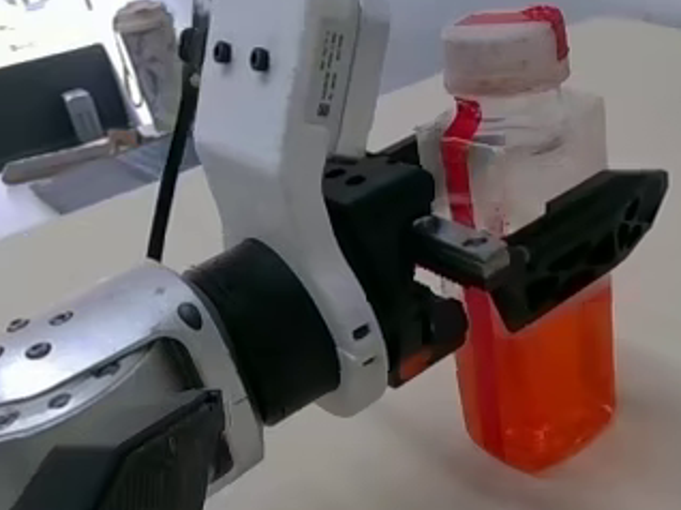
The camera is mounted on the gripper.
Measured in 3D, the distance from pixel <508, 22> to the orange-red drink at <542, 367> is 0.12 metres.
Along the viewing axis, the orange-red drink at <542, 367> lies beyond pixel <303, 262> by 0.07 metres.
Pixel <155, 489> and pixel <71, 425> are 0.12 metres apart.
The range from the camera to pixel <669, 442> is 0.31 metres.
Between pixel <71, 425> and pixel <412, 508>, the one that comes first in depth is pixel <71, 425>.
Pixel <155, 489> appears at a camera distance of 0.08 metres.
